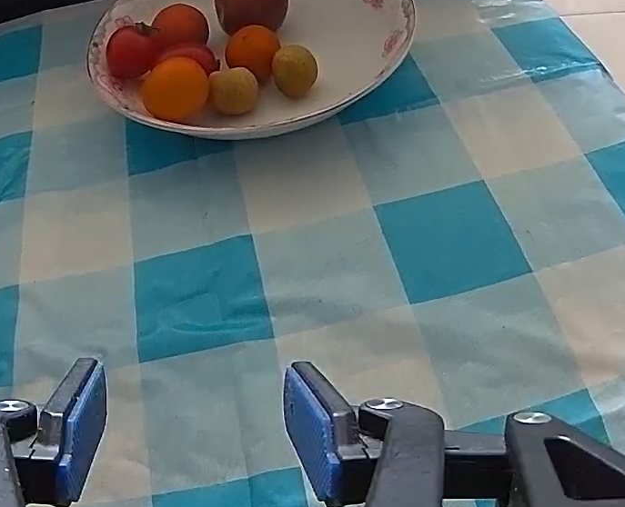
Between the surface at (305, 77) and the surface at (495, 299), which is further from where the shot was taken?
[1] the surface at (495, 299)
[2] the surface at (305, 77)
2
Give me the depth of the surface at (176, 447).
[1] 111 millimetres
[2] 239 millimetres
2
What depth would a depth sensor at the camera report for the surface at (357, 124)?
[1] 240 millimetres
[2] 476 millimetres
[3] 338 millimetres
[4] 670 millimetres
3
